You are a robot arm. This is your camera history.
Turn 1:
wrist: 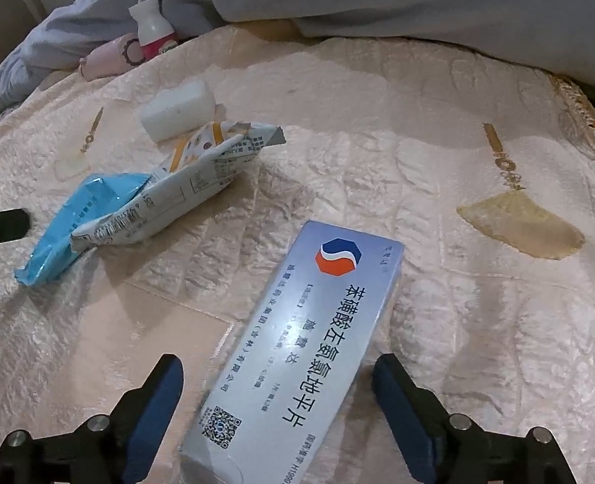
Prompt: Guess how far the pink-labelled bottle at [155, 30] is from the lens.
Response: 30.1 cm

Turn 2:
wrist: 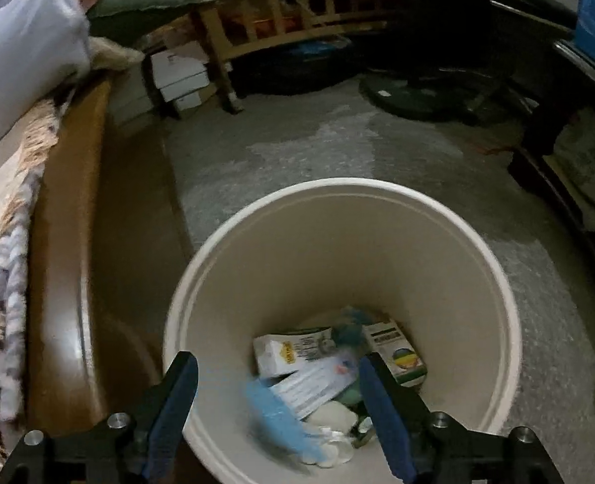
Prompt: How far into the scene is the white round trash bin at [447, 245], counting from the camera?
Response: 24.5 cm

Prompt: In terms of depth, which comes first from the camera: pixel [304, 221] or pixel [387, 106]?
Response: Pixel [304, 221]

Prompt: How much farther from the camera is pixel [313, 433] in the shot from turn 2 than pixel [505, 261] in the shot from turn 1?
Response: 15.9 cm

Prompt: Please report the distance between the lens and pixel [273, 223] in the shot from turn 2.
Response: 27.3 cm

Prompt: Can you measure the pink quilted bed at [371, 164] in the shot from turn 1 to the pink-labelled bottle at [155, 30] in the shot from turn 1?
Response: 34.4 cm

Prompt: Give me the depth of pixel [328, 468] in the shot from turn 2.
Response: 23.6 cm

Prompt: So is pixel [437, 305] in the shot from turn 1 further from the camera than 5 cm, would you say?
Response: Yes

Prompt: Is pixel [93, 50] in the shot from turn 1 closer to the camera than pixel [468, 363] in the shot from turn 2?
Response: No

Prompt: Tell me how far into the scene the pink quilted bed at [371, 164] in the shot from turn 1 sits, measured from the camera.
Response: 17.1 cm

